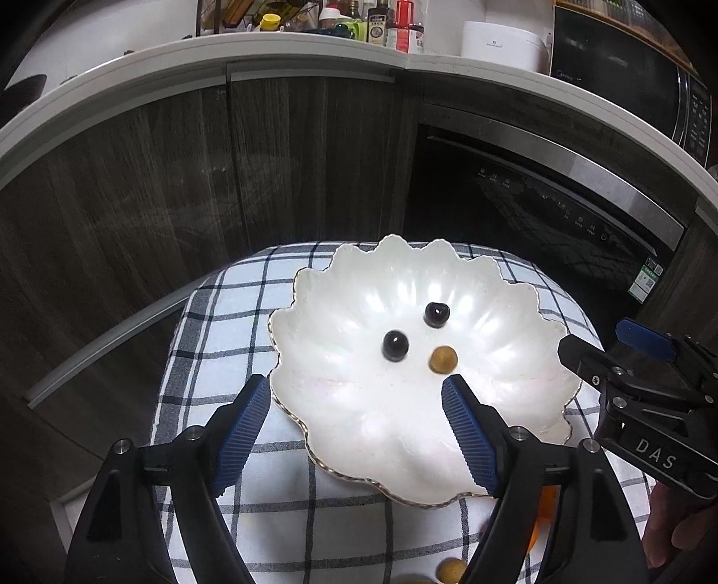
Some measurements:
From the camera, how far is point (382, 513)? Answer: 17 centimeters
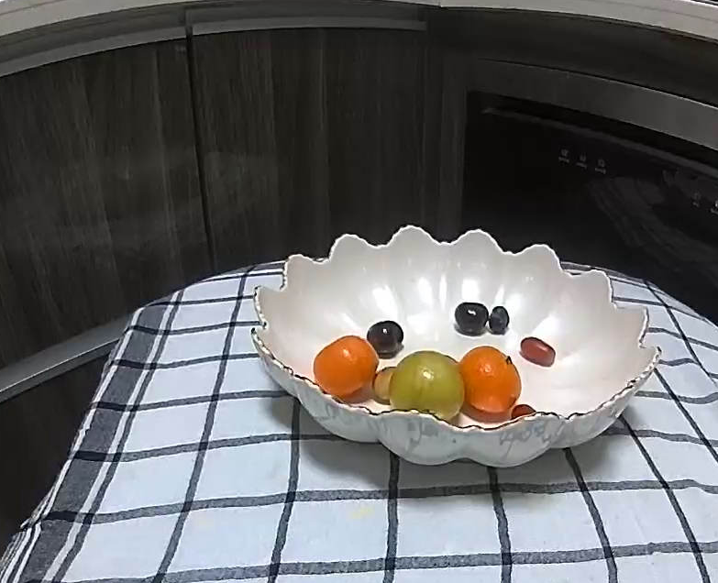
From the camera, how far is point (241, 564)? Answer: 26 centimeters
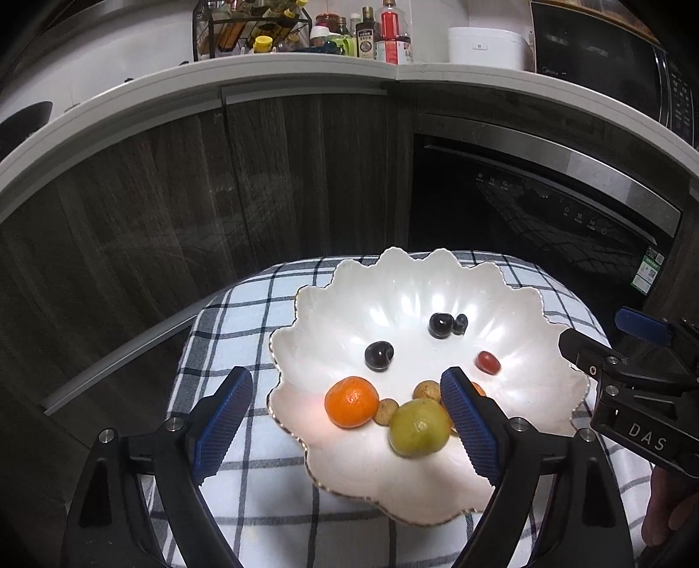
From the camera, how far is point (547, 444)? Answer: 6 centimeters
